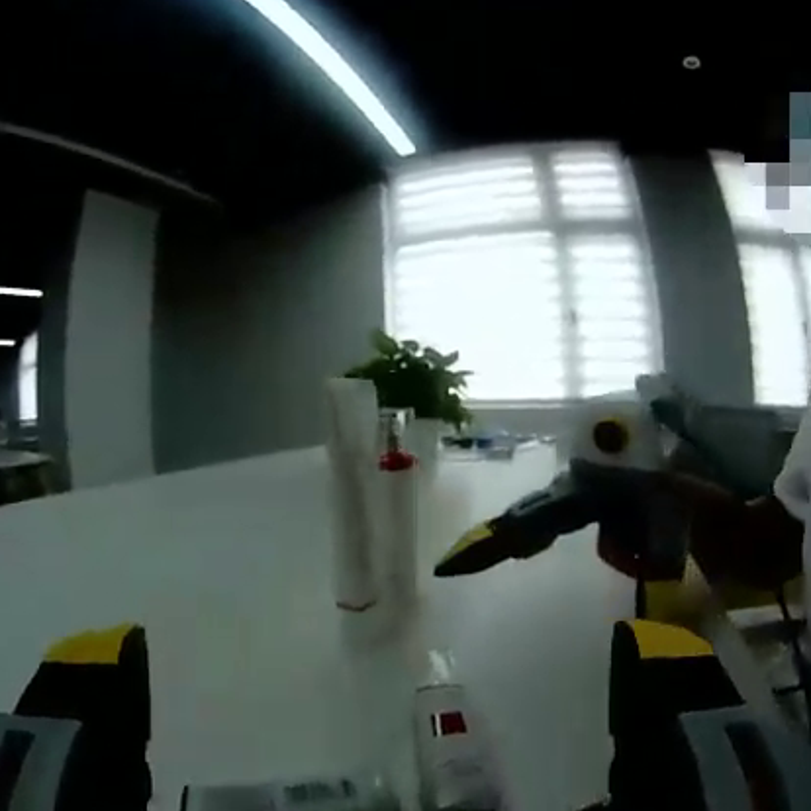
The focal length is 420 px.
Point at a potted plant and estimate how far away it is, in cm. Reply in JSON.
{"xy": [412, 377], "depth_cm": 106.2}
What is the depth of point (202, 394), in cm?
319.6
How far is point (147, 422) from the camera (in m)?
2.676
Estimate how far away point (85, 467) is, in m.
2.229
